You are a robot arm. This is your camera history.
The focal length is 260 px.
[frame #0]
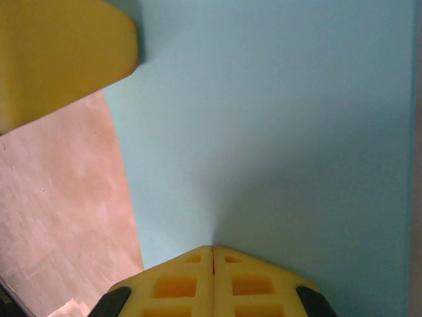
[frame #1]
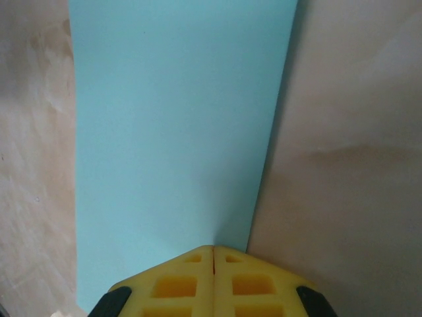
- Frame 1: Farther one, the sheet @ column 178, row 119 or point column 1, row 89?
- point column 1, row 89
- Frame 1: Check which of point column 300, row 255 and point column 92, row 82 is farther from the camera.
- point column 92, row 82
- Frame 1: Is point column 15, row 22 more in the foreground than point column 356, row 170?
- no
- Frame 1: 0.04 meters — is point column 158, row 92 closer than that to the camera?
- no
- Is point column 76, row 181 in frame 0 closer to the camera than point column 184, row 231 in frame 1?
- no
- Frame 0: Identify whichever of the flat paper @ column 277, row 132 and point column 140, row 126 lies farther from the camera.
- point column 140, row 126
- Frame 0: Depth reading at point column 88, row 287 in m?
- 0.170 meters
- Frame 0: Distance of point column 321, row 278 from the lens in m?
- 0.069 meters
